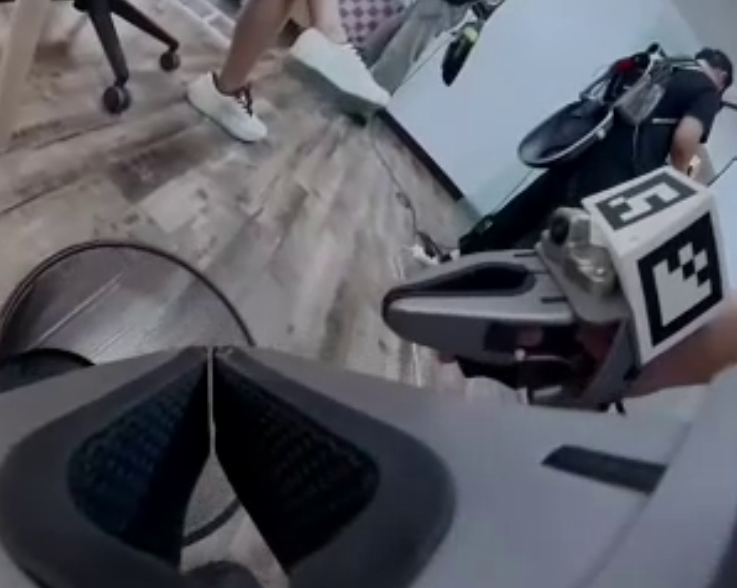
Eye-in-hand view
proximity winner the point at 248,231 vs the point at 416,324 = the point at 416,324
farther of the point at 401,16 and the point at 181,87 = the point at 401,16
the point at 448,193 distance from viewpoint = 3.304 m
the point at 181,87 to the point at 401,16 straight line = 1.896 m
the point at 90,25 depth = 0.669 m
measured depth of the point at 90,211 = 0.508 m
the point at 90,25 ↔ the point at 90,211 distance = 0.718 m
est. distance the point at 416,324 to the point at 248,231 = 0.726 m
